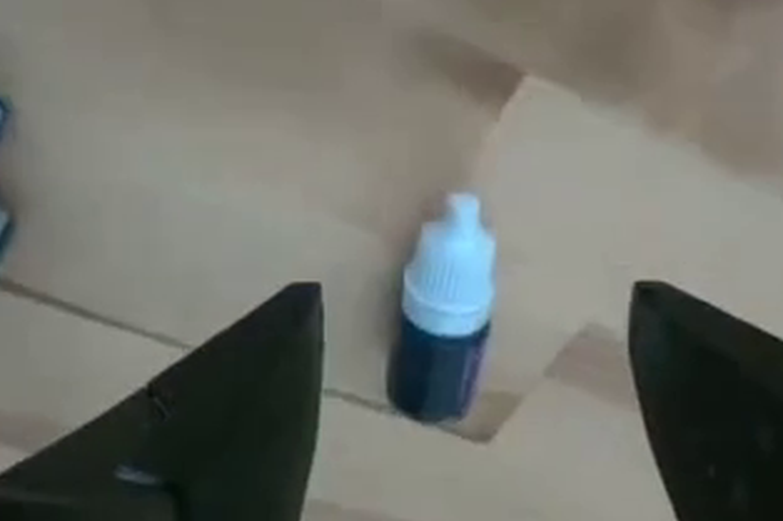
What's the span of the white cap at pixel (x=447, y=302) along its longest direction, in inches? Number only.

1.1

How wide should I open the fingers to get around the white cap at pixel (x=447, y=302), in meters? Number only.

0.016

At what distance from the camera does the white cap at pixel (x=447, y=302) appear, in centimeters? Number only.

15.9

